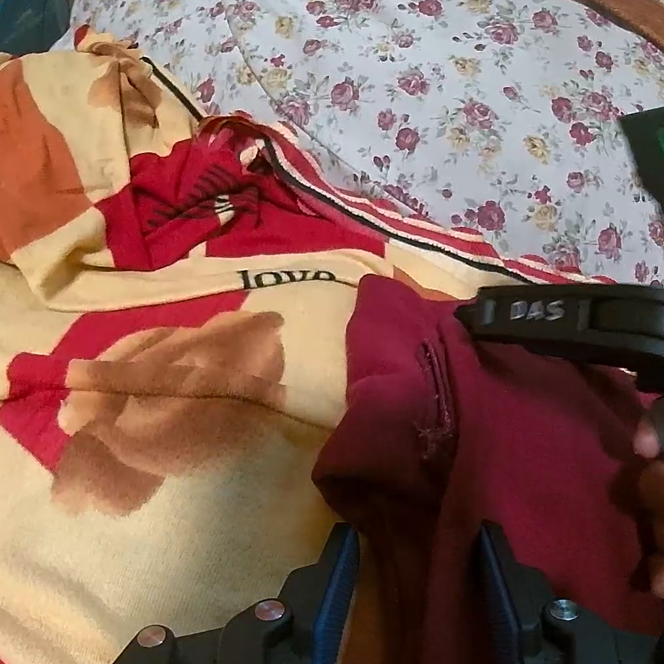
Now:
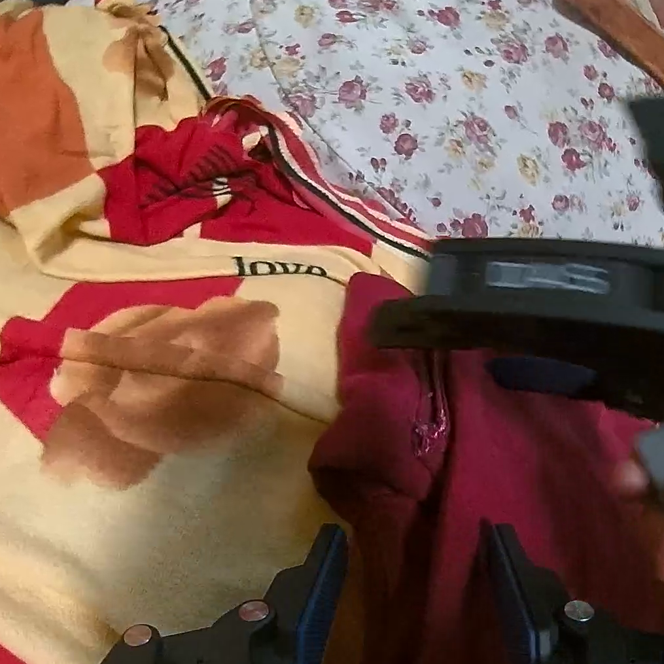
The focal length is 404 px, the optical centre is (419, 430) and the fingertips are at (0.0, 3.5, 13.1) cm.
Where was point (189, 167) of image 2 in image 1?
[187, 189]
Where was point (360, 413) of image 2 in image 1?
[364, 421]
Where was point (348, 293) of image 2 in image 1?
[358, 295]
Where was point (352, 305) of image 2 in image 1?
[362, 309]
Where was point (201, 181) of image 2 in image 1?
[202, 201]
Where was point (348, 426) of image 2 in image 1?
[351, 434]
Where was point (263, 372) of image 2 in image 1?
[266, 384]
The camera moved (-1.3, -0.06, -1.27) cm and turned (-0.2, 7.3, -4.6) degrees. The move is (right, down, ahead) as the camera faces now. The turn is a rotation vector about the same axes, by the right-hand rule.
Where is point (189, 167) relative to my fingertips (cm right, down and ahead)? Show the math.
Match in image 1: (187, 189)
Lens distortion: too large to triangulate
Estimated depth ≈ 19.3 cm
Right of the camera ≈ -15.3 cm
Down from the camera ≈ -17.5 cm
Offset = (right, down, depth) − fingertips = (-15.3, -17.5, 19.3) − (0.0, 3.5, 13.1) = (-15.3, -21.0, 6.2) cm
Would closing now pinch that exact spot? no
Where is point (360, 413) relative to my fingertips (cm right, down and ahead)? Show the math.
Match in image 1: (364, 421)
Lens distortion: small
Corrected for the turn = (364, 421) rotated by (0.2, -7.3, 4.6) degrees = (311, 413)
Parallax in x = 311 − 360 = -49 px
Pixels from centre = 311 − 419 = -108 px
Depth = (focal length × move right − pixels from centre × move ahead) / parallax = (404 × (-1.3) − (-108) × (-1.27)) / (-49) = (-525.2 − 137.16) / (-49) = -662.36 / (-49) = 13.5 cm
Right of the camera = (x − centre x) × depth / focal length = (360 − 419) × 13.5 / 404 = -2.0 cm
Down from the camera = (y − centre y) × depth / focal length = (413 − 430) × 13.5 / 404 = -0.6 cm
Offset = (right, down, depth) − fingertips = (-2.0, -0.6, 13.5) − (0.0, 3.5, 13.1) = (-2.0, -4.1, 0.4) cm
Would closing now pinch that exact spot? no
